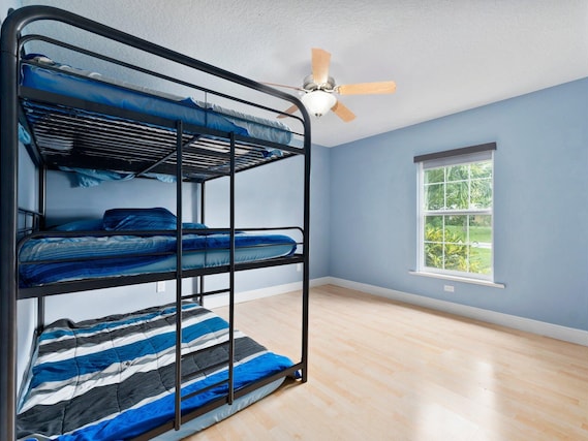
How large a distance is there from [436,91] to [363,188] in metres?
1.78

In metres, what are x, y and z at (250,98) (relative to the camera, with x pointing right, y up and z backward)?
(-0.43, 1.22, -2.81)

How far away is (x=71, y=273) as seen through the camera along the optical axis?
1129 millimetres

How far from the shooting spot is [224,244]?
1.53 metres

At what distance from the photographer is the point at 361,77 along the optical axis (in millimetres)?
2309

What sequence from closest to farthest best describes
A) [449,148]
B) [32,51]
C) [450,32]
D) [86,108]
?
[86,108] < [450,32] < [32,51] < [449,148]

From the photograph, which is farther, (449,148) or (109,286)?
(449,148)

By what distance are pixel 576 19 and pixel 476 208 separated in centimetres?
180

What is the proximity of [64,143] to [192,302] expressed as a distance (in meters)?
1.92

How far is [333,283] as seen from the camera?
4570mm

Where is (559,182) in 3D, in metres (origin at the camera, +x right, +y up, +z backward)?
(2.39, 0.34, -2.41)

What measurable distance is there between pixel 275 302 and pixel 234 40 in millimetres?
2848

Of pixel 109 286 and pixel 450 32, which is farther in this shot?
pixel 450 32

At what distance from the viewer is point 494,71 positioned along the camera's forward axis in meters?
2.20

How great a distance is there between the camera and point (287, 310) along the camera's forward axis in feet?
10.8

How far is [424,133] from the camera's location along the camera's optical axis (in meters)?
3.39

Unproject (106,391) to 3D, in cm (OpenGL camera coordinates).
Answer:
(-101, -93, -155)

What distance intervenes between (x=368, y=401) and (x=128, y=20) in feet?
8.74

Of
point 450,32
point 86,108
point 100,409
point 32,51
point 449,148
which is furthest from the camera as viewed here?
point 449,148

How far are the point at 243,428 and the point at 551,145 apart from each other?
3308 mm

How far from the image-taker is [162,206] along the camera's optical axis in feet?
10.0

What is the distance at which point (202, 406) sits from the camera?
4.72ft

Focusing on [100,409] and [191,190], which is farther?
[191,190]
